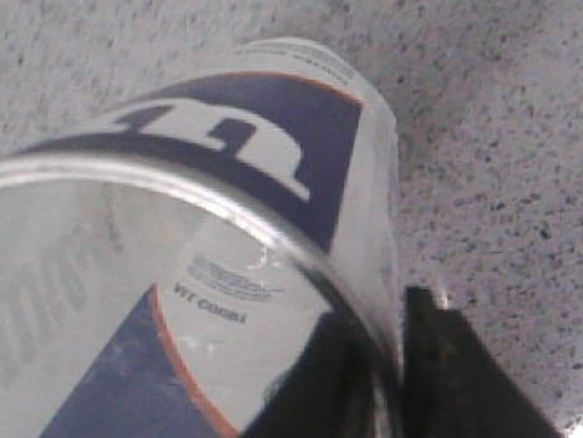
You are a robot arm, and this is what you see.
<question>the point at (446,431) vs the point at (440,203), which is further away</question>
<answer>the point at (440,203)</answer>
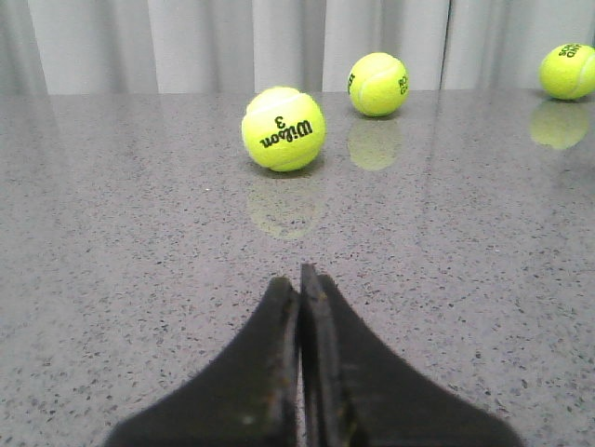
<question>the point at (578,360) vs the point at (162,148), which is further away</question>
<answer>the point at (162,148)</answer>
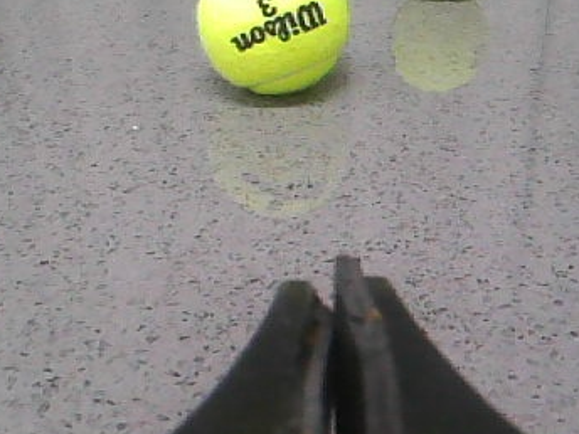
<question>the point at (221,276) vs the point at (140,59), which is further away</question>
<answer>the point at (140,59)</answer>
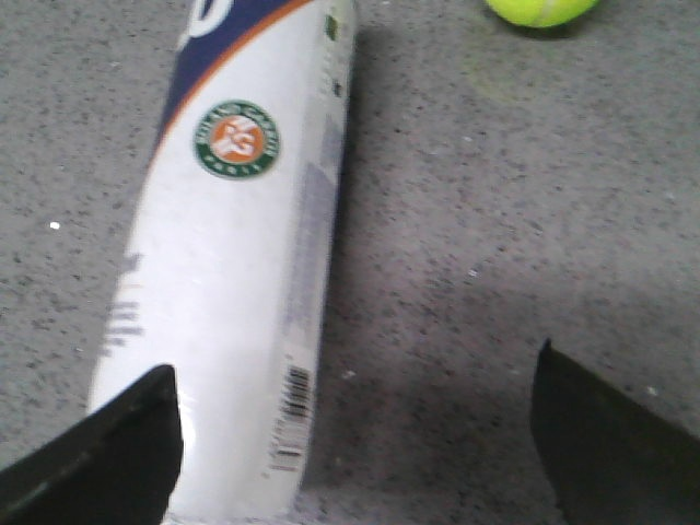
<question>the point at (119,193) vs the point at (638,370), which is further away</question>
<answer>the point at (119,193)</answer>
